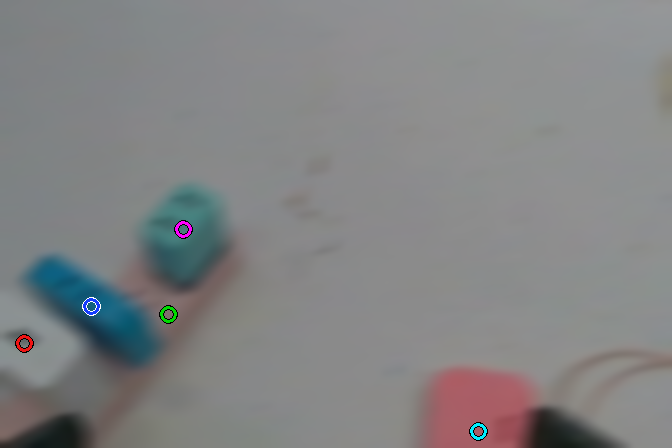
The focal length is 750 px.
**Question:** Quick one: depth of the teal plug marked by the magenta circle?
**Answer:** about 15.0 inches

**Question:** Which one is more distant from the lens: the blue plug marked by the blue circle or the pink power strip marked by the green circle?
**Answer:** the pink power strip

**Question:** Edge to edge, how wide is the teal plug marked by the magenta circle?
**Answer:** about 2.0 inches

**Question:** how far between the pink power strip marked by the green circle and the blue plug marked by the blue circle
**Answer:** about 2.6 inches

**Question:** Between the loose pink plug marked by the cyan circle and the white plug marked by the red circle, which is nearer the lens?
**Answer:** the white plug

